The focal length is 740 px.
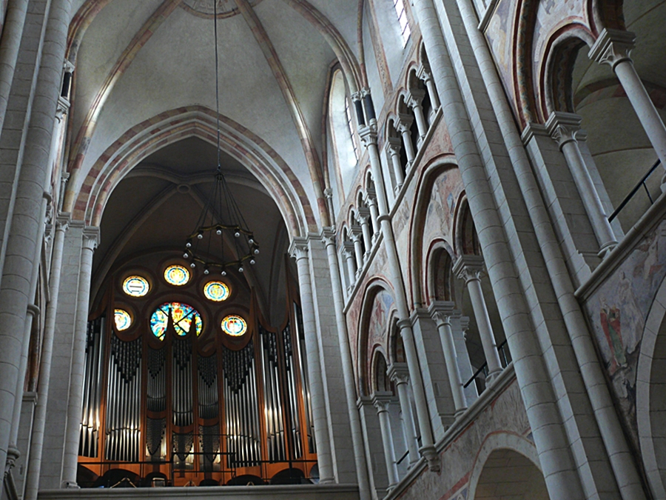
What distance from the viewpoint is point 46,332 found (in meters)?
15.7

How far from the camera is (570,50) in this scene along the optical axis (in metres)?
9.64

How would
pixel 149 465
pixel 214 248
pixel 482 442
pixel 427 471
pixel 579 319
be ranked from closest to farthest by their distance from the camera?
1. pixel 579 319
2. pixel 482 442
3. pixel 427 471
4. pixel 149 465
5. pixel 214 248

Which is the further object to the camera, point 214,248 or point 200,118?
point 214,248

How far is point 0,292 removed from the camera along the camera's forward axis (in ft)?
29.2

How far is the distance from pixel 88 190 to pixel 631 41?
1410 cm

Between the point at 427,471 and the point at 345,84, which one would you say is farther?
the point at 345,84

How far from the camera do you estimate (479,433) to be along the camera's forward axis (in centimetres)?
1057

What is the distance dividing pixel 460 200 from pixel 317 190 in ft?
27.3

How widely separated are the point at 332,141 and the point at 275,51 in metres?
2.85

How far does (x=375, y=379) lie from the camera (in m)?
15.8

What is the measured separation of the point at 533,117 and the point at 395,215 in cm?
484

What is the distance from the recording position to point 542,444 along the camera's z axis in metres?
8.21

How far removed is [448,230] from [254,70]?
9.94 metres

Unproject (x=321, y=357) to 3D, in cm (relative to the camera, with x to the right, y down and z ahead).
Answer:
(-27, 255, 1758)

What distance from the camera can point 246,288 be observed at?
92.4 feet

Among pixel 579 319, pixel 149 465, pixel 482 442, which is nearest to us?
pixel 579 319

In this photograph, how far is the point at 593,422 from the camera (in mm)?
7980

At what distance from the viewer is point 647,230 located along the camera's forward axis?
24.3 feet

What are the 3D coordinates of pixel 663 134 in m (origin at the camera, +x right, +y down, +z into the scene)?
(3.45, -1.21, 7.74)

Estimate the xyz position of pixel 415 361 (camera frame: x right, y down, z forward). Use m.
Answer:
(1.43, 1.94, 12.84)

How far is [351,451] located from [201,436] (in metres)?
8.55

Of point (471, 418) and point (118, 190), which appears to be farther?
point (118, 190)
